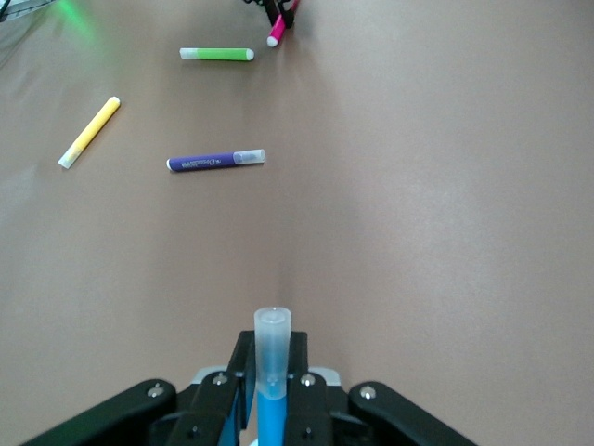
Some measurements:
Report the point-to-point distance between the lime-green marker located at x=216, y=55 and the point at x=168, y=23. Answer in a sentence. Answer 'n/a' if you can't see it. Answer: The distance is about 173 mm.
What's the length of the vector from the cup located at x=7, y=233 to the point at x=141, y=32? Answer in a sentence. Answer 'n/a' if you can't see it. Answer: n/a
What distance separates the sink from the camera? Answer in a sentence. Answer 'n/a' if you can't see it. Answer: n/a
What's the camera's distance to the point at x=366, y=195? Tell me briefly. Answer: Roughly 367 mm.
